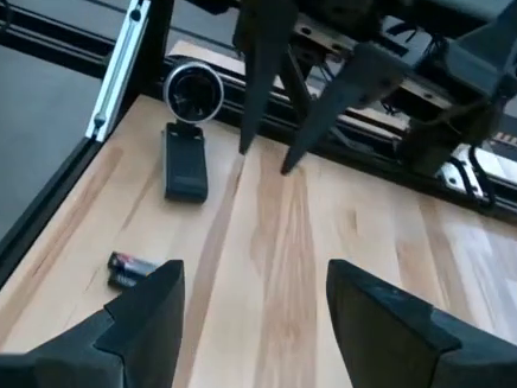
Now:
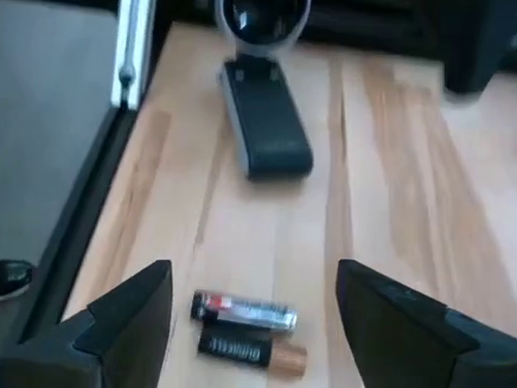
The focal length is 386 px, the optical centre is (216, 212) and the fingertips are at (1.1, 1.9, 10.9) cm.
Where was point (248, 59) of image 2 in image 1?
[183, 126]
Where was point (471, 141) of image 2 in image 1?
[318, 203]
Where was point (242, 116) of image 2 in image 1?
[169, 158]
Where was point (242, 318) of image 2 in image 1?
[139, 269]
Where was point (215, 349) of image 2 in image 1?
[119, 281]
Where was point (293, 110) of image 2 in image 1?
[204, 161]
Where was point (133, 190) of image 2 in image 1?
[87, 192]
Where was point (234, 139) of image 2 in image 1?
[162, 172]
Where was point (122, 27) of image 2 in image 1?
[103, 90]
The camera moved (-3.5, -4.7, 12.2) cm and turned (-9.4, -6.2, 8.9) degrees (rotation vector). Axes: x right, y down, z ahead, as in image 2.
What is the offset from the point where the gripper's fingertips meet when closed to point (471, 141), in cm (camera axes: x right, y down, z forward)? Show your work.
Same point in image 1: (318, 203)
Lens distortion: small
With the camera's turn undone = (318, 203) rotated by (9.4, 6.2, -8.9) degrees = (359, 117)
Disparity in x = 359 - 471 = -112 px
Pixels from centre = 359 - 216 = 143 px
Depth = (focal length · move right - pixels from centre · move ahead) / disparity = (386 · (-3.5) - 143 · 12.2) / (-112) = (-1351 - 1744.6) / (-112) = -3095.6 / (-112) = 27.6 cm
Right of the camera ≈ 18.5 cm
Down from the camera ≈ -5.1 cm
From the fingertips = (right, down, depth) - fingertips = (18.5, -5.1, 27.6) - (1.1, 1.9, 10.9) = (17.4, -7.0, 16.7) cm
Between the fingers? no
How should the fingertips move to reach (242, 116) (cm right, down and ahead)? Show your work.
Same point in image 1: (169, 158)
Lens distortion: small
With the camera's turn undone = (169, 158) rotated by (9.4, 6.2, -8.9) degrees = (197, 97)
Disparity in x = 197 - 242 = -45 px
Pixels from centre = 197 - 216 = -19 px
Depth = (focal length · move right - pixels from centre · move ahead) / disparity = (386 · (-3.5) - (-19) · 12.2) / (-45) = (-1351 - (-231.8)) / (-45) = -1119.2 / (-45) = 24.9 cm
Right of the camera = (x - centre x) · depth / focal length = (242 - 216) · 24.9 / 386 = 1.7 cm
Down from the camera = (y - centre y) · depth / focal length = (116 - 212) · 24.9 / 386 = -6.2 cm
From the fingertips = (right, down, depth) - fingertips = (1.7, -6.2, 24.9) - (1.1, 1.9, 10.9) = (0.6, -8.1, 14.0) cm
Between the fingers? no
